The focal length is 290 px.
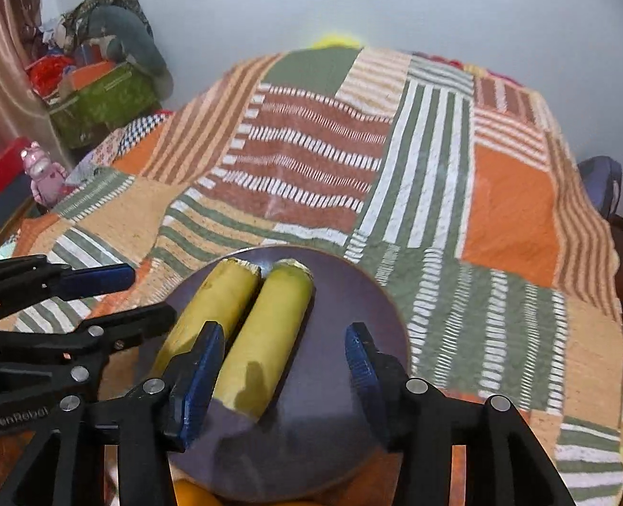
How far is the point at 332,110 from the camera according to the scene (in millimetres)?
345

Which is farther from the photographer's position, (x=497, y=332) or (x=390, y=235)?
(x=390, y=235)

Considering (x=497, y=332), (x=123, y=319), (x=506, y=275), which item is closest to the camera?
(x=123, y=319)

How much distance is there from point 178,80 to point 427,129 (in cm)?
140.5

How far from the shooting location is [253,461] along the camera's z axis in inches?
5.70

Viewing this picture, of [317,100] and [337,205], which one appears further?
[317,100]

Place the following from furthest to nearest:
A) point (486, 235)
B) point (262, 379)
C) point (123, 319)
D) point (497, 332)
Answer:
1. point (486, 235)
2. point (497, 332)
3. point (262, 379)
4. point (123, 319)

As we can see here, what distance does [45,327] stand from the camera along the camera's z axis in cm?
21.5

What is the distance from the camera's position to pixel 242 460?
0.15 metres

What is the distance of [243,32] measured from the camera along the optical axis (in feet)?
3.17

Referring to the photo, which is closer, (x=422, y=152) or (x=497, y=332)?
(x=497, y=332)

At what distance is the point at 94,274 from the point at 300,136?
0.27 metres

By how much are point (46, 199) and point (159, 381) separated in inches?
37.62

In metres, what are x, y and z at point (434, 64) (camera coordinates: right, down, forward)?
(0.215, -0.315, 0.391)

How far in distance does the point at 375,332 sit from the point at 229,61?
134.6 cm

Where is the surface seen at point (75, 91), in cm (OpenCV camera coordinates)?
(-99.5, -71.9, 81.7)

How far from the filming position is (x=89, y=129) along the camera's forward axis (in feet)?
3.25

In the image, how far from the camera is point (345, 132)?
0.34 meters

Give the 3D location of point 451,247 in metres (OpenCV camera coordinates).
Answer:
(0.130, -0.005, 0.251)

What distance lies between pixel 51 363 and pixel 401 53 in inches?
22.56

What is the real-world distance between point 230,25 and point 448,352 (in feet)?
4.44

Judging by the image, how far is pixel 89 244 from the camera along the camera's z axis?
0.26 m

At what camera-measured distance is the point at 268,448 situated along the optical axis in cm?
15.2
